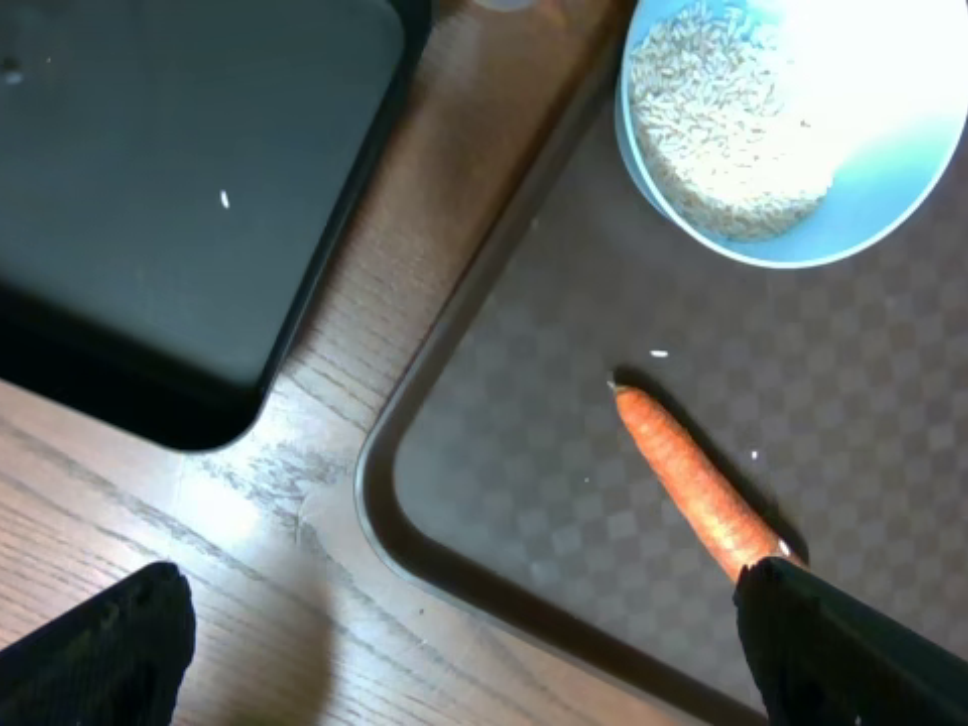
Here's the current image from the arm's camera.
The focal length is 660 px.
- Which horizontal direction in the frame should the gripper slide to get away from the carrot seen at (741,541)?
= left
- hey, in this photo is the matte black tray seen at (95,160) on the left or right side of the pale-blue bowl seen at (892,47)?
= left
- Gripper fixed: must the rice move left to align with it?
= Yes.
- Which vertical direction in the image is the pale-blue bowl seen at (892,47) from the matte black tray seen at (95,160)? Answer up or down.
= up
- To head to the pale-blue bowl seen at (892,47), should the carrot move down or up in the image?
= up
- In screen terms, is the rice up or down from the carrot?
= up
